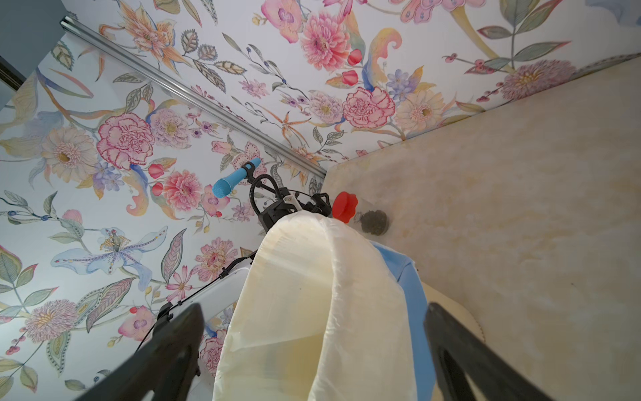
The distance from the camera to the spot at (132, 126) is 732 mm.
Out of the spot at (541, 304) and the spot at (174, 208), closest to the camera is the spot at (541, 304).
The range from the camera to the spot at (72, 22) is 668 mm.
